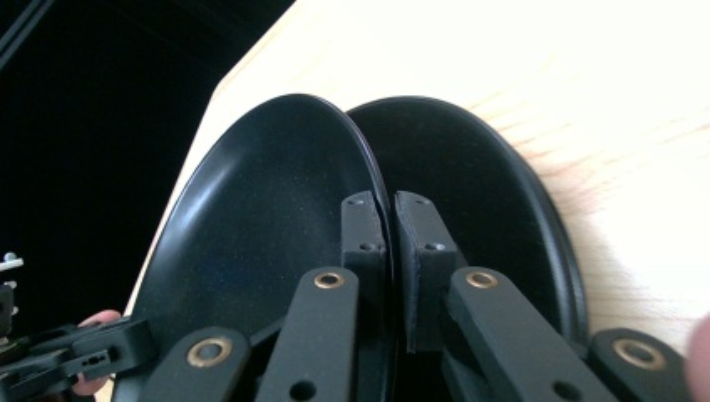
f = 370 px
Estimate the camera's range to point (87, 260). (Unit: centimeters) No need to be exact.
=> It's roughly 80 cm from the lens.
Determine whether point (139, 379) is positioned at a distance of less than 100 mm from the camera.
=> No.
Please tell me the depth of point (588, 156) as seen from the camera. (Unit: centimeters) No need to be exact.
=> 13 cm from the camera.
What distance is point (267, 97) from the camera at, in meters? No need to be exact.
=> 0.44 m or so.
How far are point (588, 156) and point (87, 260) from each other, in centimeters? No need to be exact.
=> Straight line: 96 cm.
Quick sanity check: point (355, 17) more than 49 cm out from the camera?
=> No.
